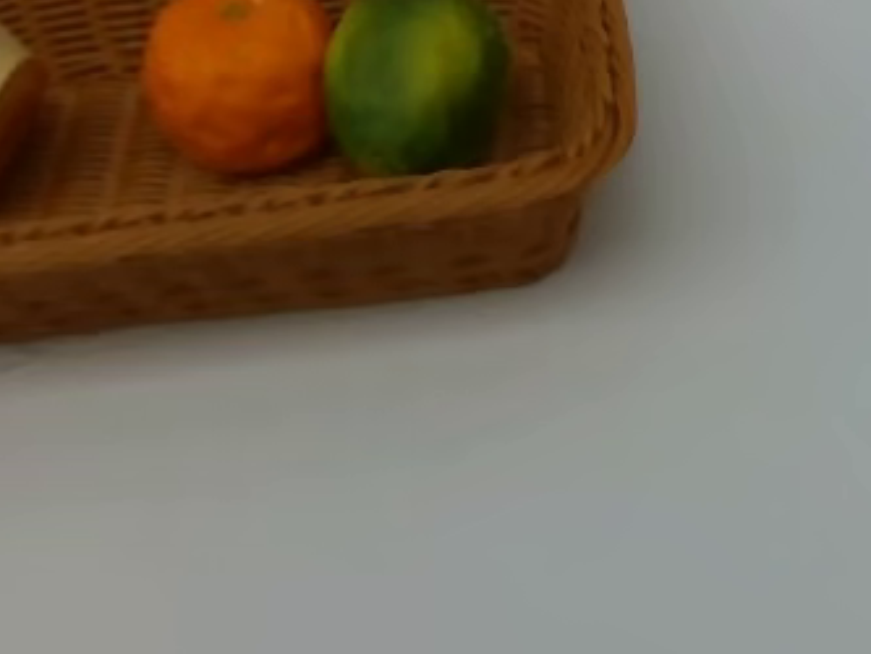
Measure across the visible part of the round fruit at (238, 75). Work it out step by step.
Physical span ≈ 6.5 cm
Opposite edges: (142, 75), (320, 75)
Span in the image = 320 - 142 = 178 px
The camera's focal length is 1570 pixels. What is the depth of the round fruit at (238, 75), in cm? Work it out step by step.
Distance from the camera = focal length × physical span / span in the image = 1570 × 6.5 / 178 = 57.3 cm
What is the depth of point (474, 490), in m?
0.495
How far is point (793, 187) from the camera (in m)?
0.580
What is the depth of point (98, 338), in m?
0.559
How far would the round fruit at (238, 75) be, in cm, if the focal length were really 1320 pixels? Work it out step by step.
Distance from the camera = focal length × physical span / span in the image = 1320 × 6.5 / 178 = 48.2 cm
